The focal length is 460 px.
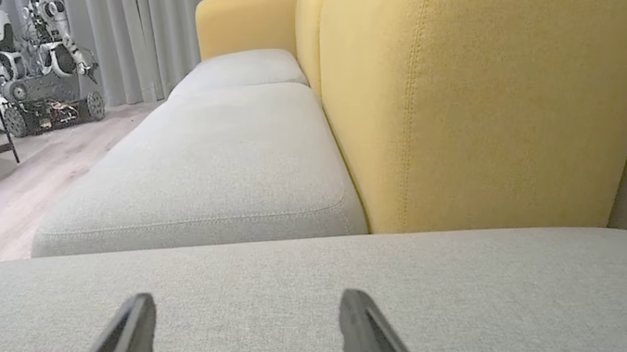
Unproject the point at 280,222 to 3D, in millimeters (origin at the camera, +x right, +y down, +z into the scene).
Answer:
(-50, 71, 704)

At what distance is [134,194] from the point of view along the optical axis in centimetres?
75.9

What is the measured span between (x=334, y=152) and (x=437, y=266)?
0.539 metres

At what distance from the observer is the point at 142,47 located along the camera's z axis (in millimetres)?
3766

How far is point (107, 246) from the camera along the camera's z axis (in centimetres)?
68.5

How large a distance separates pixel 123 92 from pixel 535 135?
3.778 meters

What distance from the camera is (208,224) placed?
696 mm

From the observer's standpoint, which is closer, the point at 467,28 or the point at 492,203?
the point at 467,28

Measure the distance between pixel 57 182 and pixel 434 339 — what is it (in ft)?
6.983

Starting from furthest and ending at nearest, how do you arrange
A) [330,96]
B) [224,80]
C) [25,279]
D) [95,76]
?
[95,76], [224,80], [330,96], [25,279]

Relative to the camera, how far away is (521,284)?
1.372 ft

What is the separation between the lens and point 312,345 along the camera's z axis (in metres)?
0.337

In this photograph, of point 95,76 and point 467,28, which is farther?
point 95,76

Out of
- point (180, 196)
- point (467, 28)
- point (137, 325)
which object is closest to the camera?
point (137, 325)

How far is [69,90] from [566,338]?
363.2cm

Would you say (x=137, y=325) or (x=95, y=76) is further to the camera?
(x=95, y=76)

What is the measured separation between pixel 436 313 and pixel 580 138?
0.377 meters

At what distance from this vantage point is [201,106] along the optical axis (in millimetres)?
1334

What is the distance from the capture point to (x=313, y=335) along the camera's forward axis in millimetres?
348

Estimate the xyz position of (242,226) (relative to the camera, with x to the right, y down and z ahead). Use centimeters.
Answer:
(-10.9, 7.6, 69.7)

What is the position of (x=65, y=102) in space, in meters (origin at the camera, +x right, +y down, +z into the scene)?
(-1.805, -0.556, 3.260)

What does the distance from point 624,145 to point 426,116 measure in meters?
0.257

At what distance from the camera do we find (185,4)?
371.4 centimetres
